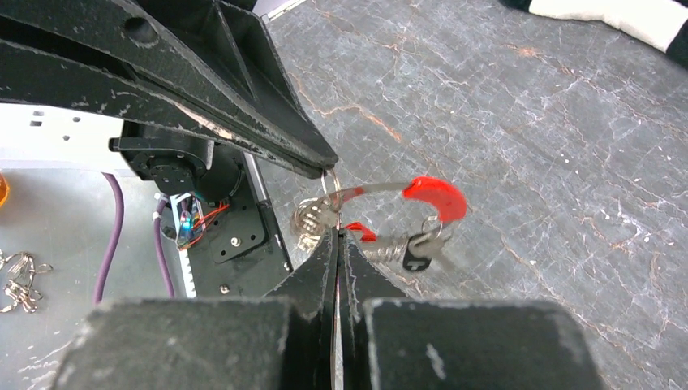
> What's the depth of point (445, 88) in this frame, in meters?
0.395 meters.
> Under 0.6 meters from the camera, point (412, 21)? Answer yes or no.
yes
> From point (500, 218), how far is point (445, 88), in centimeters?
16.0 centimeters
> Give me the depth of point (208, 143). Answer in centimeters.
The depth is 34.3 centimeters.
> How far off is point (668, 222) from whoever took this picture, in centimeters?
Somewhere near 28.8 centimeters.
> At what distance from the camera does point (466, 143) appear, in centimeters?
That's 36.6 centimeters.
